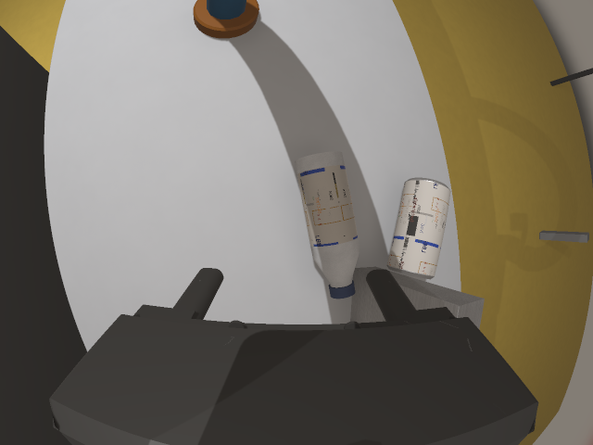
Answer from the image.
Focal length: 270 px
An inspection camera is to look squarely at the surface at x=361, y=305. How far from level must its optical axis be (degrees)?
0
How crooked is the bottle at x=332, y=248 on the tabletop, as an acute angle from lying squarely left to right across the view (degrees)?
79
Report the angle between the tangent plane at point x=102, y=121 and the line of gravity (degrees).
90
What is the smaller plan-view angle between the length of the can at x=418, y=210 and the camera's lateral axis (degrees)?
75
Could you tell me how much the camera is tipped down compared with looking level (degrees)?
75
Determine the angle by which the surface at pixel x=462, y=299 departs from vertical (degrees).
1
